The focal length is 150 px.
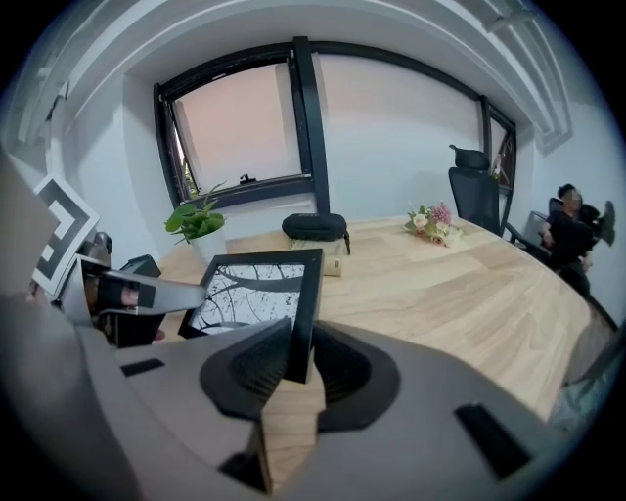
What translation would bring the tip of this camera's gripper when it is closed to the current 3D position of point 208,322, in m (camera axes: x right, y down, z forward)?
(-0.092, 0.019, 0.017)

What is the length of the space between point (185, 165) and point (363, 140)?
1158mm

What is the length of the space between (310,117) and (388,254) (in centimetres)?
73.2

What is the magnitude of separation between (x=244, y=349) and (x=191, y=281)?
0.39m

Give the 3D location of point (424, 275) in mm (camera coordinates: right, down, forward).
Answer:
(235, 51, 250)

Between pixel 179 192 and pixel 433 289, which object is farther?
pixel 179 192

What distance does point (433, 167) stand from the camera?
2.720 ft

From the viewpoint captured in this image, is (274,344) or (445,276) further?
(445,276)

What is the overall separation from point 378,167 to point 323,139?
41.5 cm

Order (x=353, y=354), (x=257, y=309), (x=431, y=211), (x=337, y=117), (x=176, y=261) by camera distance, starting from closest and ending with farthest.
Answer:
1. (x=353, y=354)
2. (x=257, y=309)
3. (x=431, y=211)
4. (x=176, y=261)
5. (x=337, y=117)

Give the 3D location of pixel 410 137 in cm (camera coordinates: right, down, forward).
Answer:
(69.0, -76.1, 73.8)

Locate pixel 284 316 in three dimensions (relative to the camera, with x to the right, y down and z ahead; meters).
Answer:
(-0.021, 0.057, 0.119)

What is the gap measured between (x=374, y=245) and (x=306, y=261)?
0.31 m

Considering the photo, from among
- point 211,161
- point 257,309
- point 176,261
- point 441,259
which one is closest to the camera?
point 257,309

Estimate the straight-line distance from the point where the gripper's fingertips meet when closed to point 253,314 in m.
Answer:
0.05

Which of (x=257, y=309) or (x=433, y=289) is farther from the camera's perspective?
(x=433, y=289)

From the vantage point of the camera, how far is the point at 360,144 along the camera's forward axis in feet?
2.48

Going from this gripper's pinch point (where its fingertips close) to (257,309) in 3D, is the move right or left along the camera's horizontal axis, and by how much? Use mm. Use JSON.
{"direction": "left", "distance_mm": 39}

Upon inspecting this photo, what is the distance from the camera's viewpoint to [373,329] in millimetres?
181

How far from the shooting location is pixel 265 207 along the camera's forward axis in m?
0.88

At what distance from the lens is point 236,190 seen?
808 millimetres

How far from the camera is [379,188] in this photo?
0.88m

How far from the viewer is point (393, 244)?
1.232 ft

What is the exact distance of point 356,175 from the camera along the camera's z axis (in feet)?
2.75

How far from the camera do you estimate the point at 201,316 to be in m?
0.13

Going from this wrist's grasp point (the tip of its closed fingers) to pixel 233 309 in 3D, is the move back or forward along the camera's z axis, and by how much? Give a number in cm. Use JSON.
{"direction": "forward", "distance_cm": 2.5}

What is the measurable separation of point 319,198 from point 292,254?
0.71 meters
